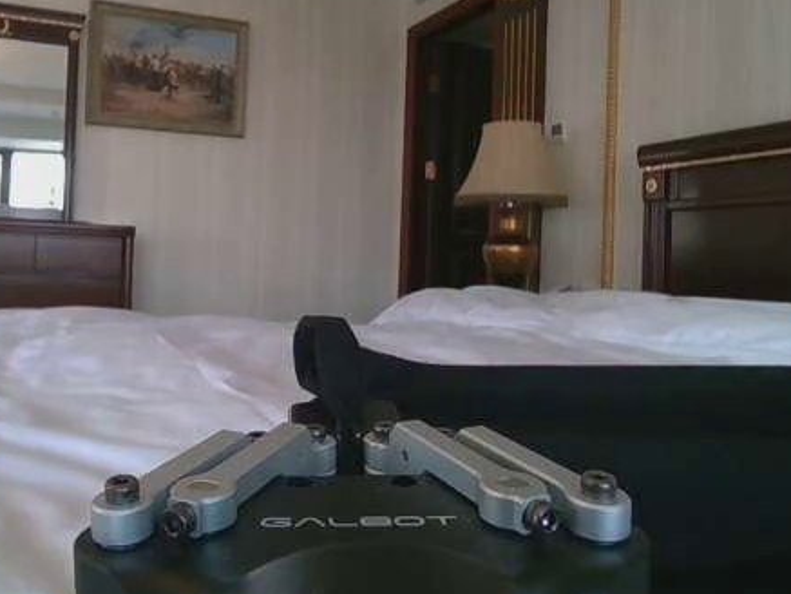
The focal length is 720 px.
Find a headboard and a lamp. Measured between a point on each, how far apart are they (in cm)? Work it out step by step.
Headboard: pixel (759, 212), depth: about 207.1 cm
Lamp: pixel (514, 172), depth: about 267.1 cm
Gap across the image: about 56.6 cm
Depth gap = 267.1 - 207.1 = 60.0 cm
Total distance = sqrt(gap across the image^2 + depth gap^2) = sqrt(56.6^2 + 60.0^2) = 82.5 cm
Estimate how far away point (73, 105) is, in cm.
337.9
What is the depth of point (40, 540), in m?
0.35
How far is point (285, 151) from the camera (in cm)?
382.5
